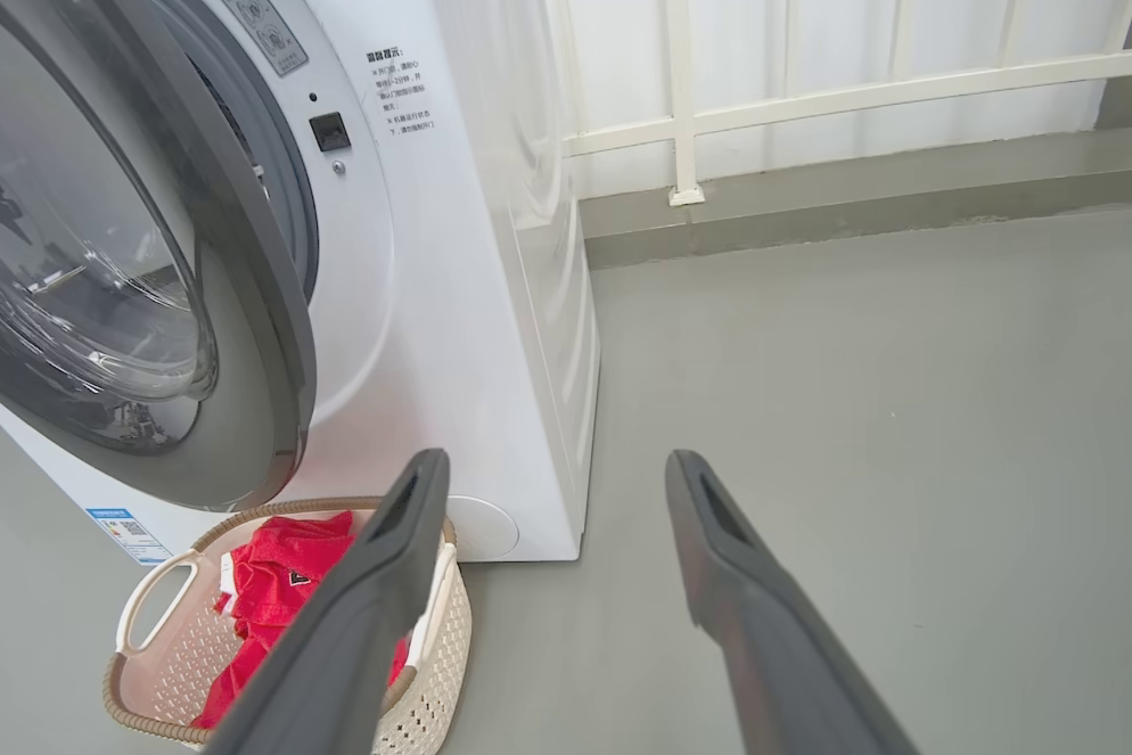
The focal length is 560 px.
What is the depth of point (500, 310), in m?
0.415
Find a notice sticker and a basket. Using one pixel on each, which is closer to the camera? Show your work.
Notice sticker: at (116, 522), depth ≈ 68.4 cm
Basket: at (162, 673), depth ≈ 50.9 cm
Comparison: 50.9 < 68.4
Closer: basket
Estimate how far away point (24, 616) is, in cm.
75.5
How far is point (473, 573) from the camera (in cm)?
65.0
